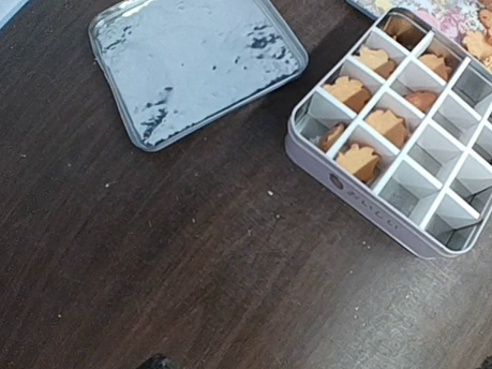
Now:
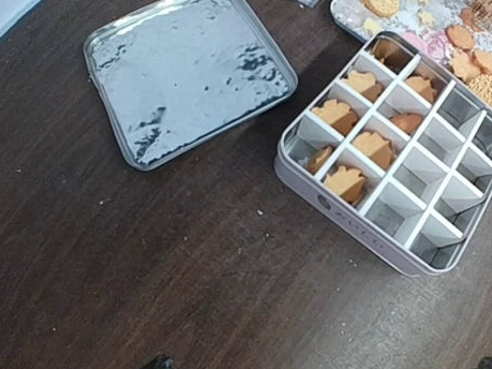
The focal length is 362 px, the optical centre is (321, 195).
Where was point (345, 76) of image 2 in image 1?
[357, 53]
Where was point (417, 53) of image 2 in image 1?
[430, 29]
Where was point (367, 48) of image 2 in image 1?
[378, 25]
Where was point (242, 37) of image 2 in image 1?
[251, 15]
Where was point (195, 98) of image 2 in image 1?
[203, 77]
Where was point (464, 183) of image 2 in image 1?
[480, 163]
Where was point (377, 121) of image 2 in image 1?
[391, 98]
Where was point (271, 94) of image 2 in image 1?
[281, 73]
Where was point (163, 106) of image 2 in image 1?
[170, 86]
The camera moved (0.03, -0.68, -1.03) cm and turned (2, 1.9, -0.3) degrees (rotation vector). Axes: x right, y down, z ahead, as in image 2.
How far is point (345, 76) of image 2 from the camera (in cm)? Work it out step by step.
Match in image 1: (357, 53)
Lens distortion: too large to triangulate
Depth by eye ≈ 33.6 cm
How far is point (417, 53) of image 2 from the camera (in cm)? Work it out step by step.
Match in image 1: (430, 29)
Lens distortion: too large to triangulate
Depth by eye ≈ 34.2 cm
